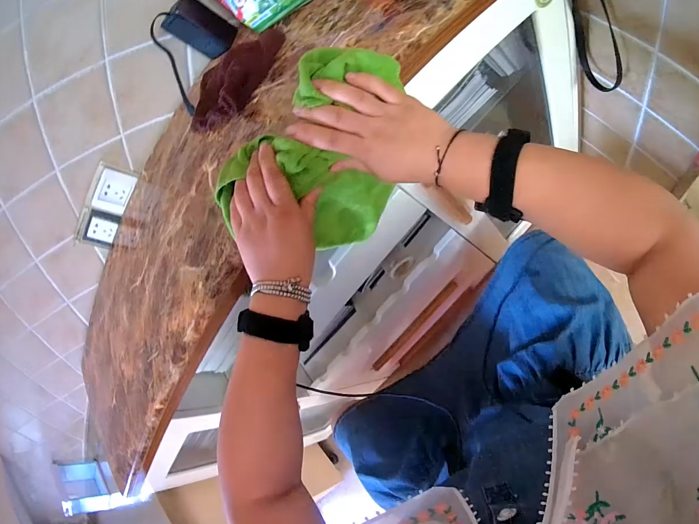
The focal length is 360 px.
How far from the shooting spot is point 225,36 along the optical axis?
49.6 centimetres

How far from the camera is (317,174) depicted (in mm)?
338

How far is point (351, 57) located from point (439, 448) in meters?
0.59

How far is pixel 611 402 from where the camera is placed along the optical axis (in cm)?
19.5

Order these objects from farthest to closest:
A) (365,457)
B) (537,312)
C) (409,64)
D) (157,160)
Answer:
(365,457)
(157,160)
(537,312)
(409,64)

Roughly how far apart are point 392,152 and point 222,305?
259 millimetres

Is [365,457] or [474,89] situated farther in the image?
[365,457]

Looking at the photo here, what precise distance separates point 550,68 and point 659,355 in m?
0.48

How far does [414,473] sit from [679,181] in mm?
773

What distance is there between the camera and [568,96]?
520 mm

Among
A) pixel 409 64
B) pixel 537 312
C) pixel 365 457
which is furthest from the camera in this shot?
pixel 365 457

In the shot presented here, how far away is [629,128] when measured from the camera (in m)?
0.50

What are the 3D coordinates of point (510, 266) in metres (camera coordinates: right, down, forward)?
(0.273, 0.008, 0.559)

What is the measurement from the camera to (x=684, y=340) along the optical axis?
0.15m

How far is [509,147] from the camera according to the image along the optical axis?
260mm

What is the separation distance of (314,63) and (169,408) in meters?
0.51

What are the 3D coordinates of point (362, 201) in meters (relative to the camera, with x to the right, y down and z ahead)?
(0.014, -0.069, 0.405)

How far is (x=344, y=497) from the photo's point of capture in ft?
4.10

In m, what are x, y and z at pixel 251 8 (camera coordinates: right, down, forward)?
(-0.161, -0.346, 0.389)

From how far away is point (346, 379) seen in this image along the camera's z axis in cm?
81.8

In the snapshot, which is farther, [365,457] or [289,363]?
[365,457]

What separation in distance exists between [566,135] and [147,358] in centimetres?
90.7
